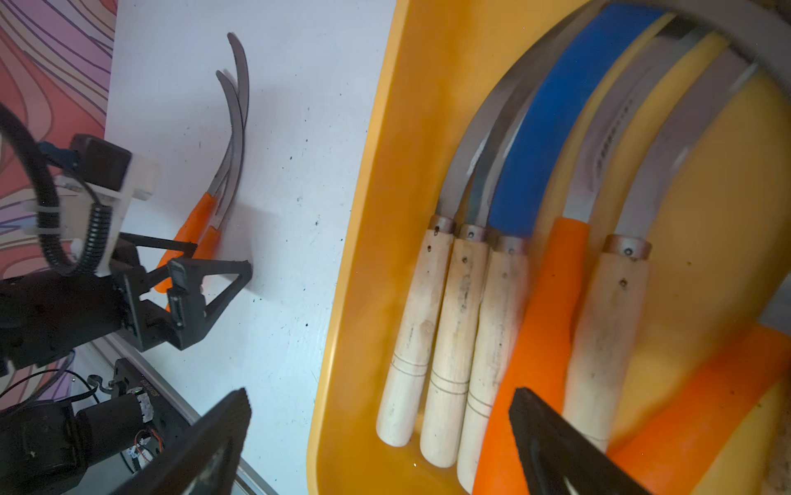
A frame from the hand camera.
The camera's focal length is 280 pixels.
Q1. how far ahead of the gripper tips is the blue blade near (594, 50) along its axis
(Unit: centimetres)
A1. 11.0 centimetres

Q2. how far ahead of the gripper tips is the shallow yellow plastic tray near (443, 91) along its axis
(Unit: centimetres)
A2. 13.2 centimetres

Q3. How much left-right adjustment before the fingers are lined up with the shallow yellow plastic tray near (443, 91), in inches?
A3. right: 1.4 inches

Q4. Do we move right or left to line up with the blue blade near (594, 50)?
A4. right

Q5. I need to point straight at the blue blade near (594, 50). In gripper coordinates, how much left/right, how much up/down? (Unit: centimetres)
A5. right: 10.9 centimetres, then up: 10.9 centimetres

